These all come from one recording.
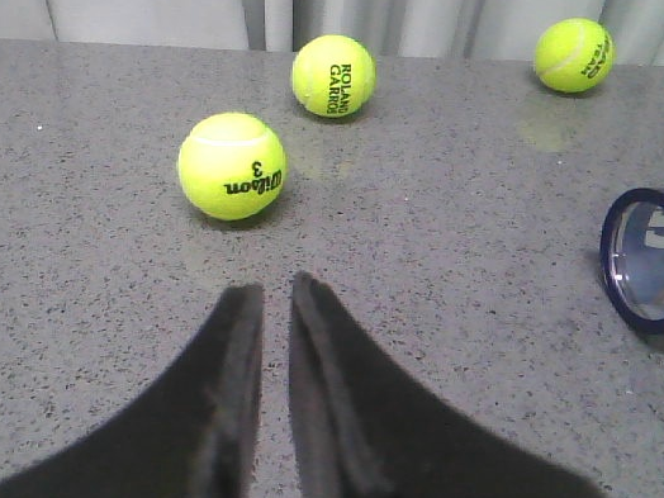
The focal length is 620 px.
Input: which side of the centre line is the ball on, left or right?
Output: left
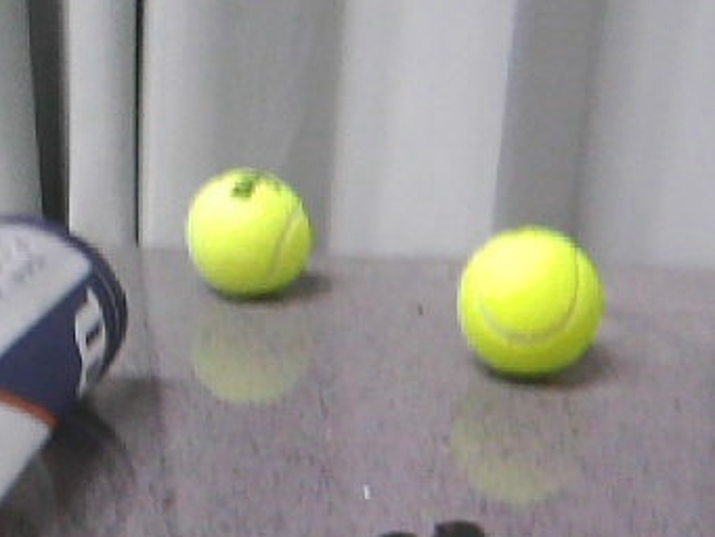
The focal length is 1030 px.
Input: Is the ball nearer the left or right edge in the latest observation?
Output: right
